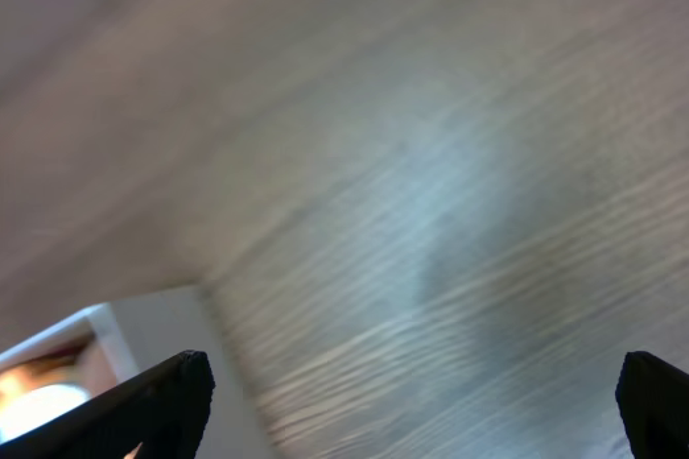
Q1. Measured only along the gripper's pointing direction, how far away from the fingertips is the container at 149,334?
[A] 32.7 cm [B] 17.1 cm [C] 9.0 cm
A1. [B] 17.1 cm

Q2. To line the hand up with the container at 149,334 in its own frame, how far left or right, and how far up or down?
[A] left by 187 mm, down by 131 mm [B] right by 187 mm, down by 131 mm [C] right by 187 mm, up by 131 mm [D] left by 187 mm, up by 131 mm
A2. [A] left by 187 mm, down by 131 mm

